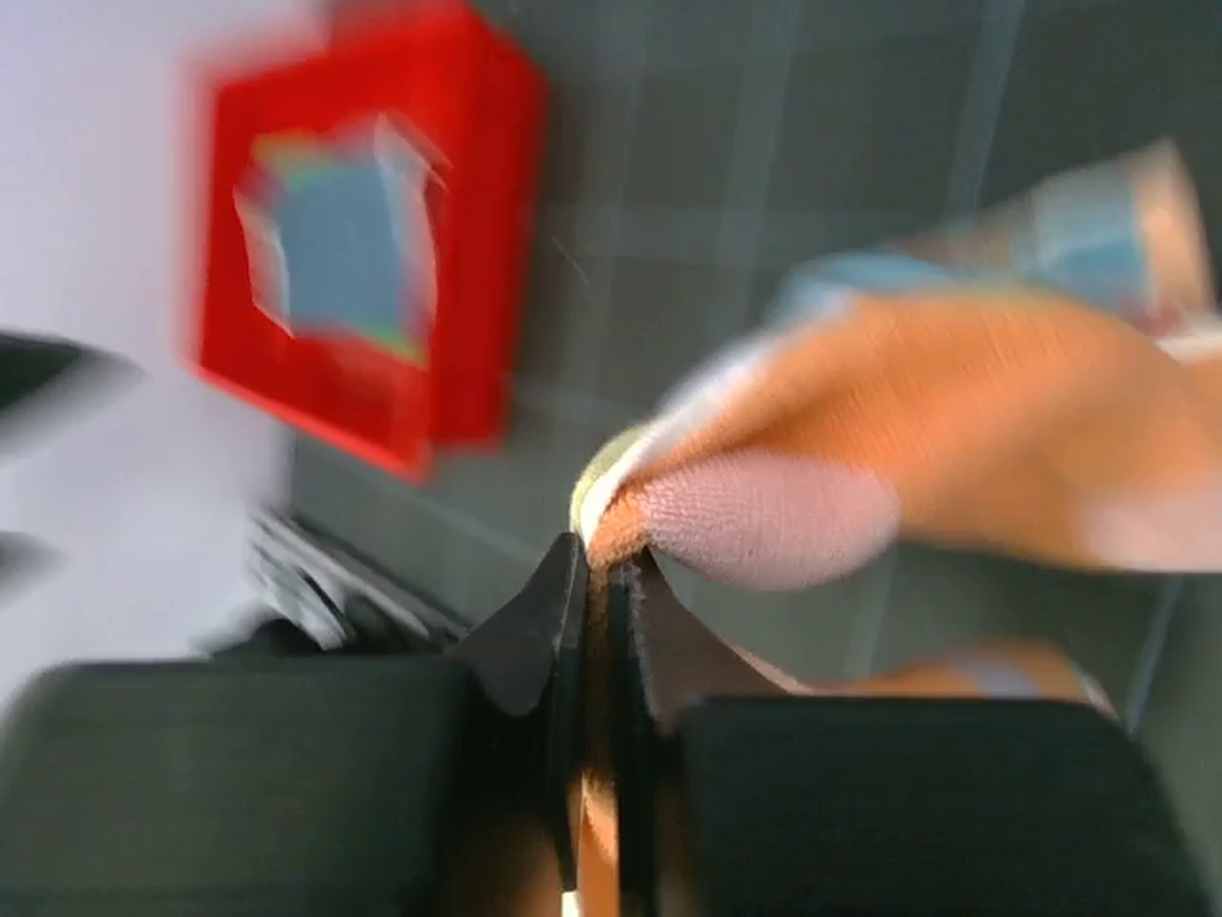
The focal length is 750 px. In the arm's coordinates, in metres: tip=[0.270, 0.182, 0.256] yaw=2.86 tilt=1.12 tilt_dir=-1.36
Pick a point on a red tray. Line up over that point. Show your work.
Red tray: at (449, 287)
Where the gripper would land: (991, 519)
Offset right in the image ≈ -0.288 m
Offset up in the image ≈ 0.136 m
Image right, in the arm's axes = (cos(yaw), sin(yaw)) = (cos(2.86), sin(2.86)) = (-0.961, 0.278)
Image up, in the arm's axes = (-sin(yaw), cos(yaw)) = (-0.278, -0.961)
Move = offset right × image right + offset up × image up = -0.288 × (-0.961, 0.278) + 0.136 × (-0.278, -0.961) = (0.239, -0.211) m
Target = tip + move = (0.270, 0.182) + (0.239, -0.211) = (0.509, -0.029) m
Distance to move = √(0.239² + (-0.211)²) = 0.319 m
Lined up before moving (within 0.02 m)? 0.319 ≥ 0.02, so no
